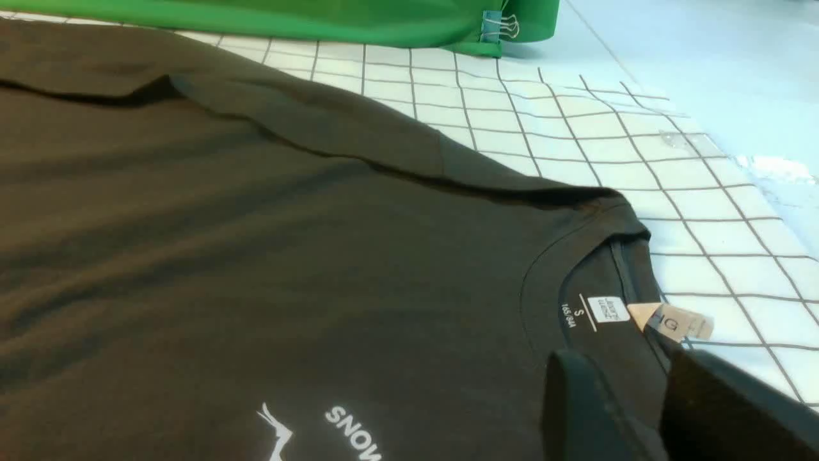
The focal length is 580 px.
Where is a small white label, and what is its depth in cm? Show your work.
Pixel: (606, 306)
Opposite edges: (592, 310), (626, 308)
Size in the image = √((626 - 592)² + (310 - 308)²) = 34 px
Actual size ≈ 2.1 cm
Depth = focal length × actual size / size in the image = 580 × 2.1 / 34 = 35.8 cm
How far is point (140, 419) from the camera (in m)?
0.243
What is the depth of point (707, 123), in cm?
57.1
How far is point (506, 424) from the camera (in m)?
0.266
